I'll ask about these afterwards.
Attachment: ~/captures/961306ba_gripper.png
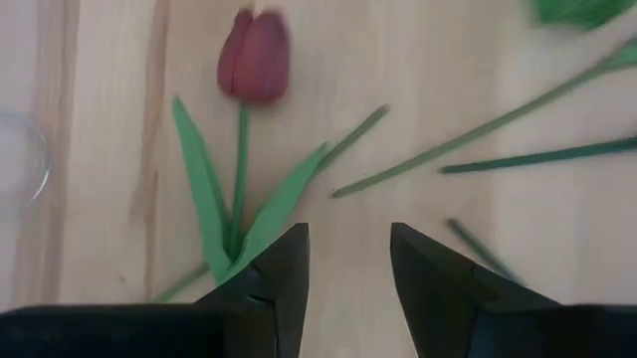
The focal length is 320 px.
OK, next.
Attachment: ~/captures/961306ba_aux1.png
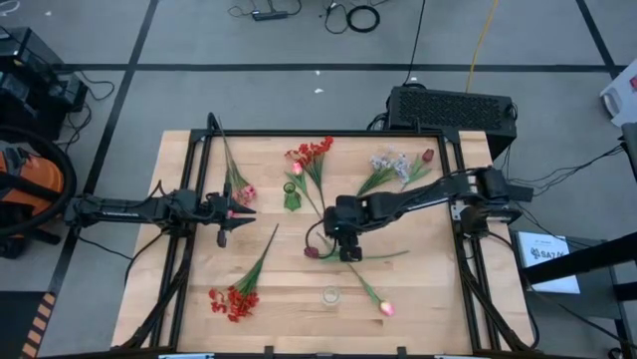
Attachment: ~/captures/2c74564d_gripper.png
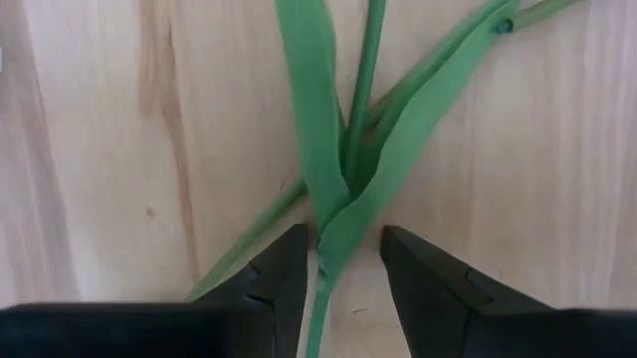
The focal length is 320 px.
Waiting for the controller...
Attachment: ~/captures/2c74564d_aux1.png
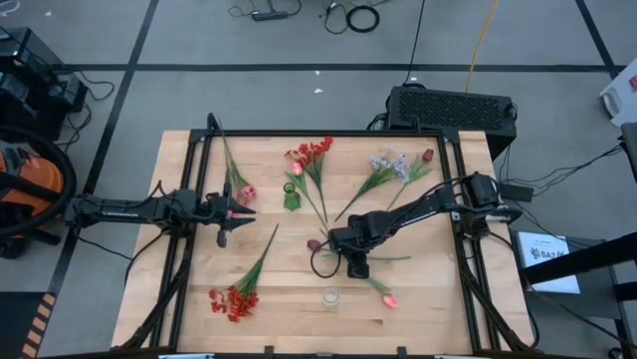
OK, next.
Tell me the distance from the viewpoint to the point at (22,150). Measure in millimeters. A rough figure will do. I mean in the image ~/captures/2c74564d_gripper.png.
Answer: 107 mm
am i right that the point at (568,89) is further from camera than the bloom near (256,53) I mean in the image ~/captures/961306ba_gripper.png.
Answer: yes
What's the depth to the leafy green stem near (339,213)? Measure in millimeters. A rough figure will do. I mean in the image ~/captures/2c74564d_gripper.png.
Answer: 96 mm
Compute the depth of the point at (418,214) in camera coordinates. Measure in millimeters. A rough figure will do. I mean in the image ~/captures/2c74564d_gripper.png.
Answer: 95 mm
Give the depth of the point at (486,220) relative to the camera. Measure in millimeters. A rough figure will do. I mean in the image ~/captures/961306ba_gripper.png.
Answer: 189 mm
